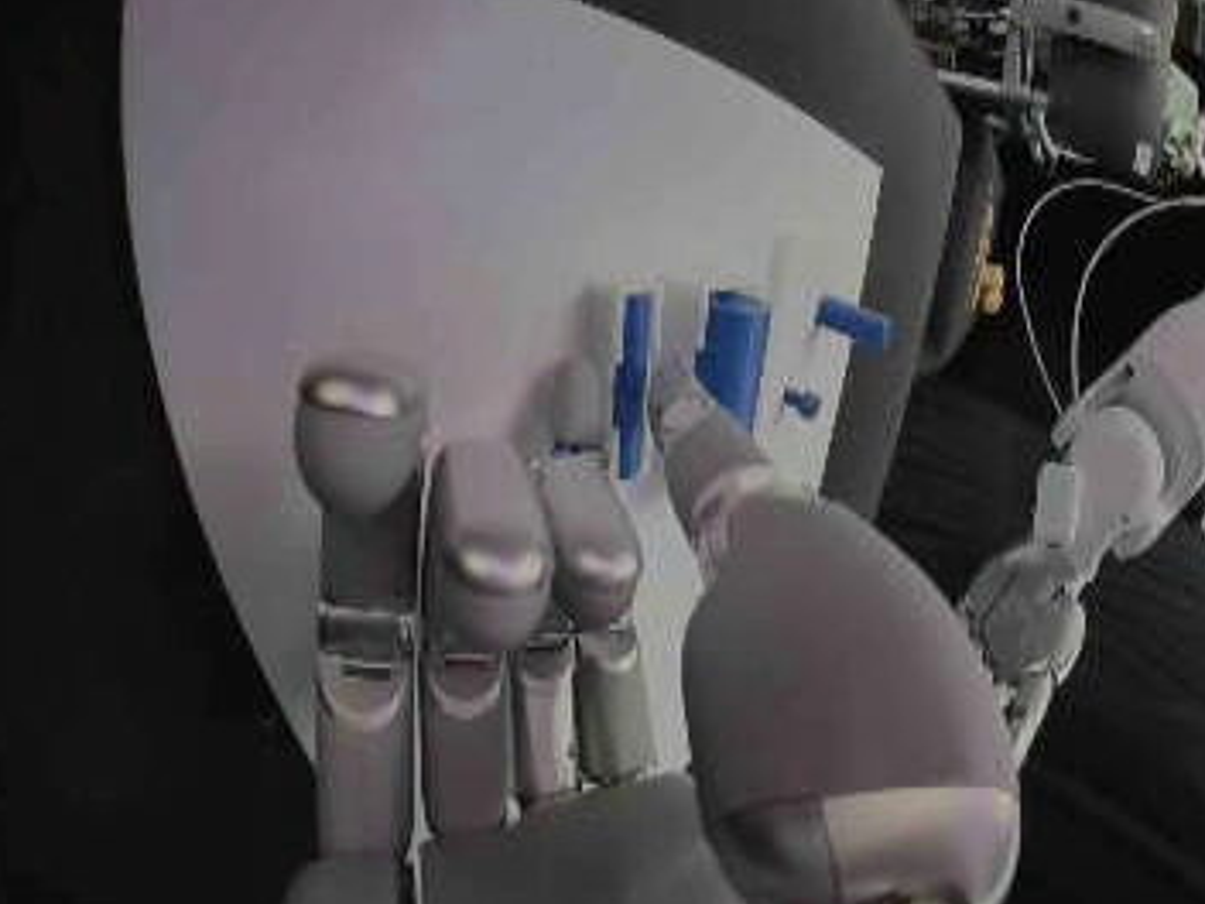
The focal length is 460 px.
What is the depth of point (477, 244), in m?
0.101
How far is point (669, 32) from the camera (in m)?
0.120
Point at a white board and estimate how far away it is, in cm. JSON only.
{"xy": [439, 169], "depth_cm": 8.7}
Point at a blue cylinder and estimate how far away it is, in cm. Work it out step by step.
Location: (730, 361)
Endpoints: (701, 354), (762, 363)
Apparent span = √((762 - 701)² + (363 - 354)²) = 62 px
Actual span ≈ 2.2 cm
Depth = focal length · actual span / apparent span = 460 · 2.2 / 62 = 16.3 cm
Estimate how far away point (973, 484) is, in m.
1.639
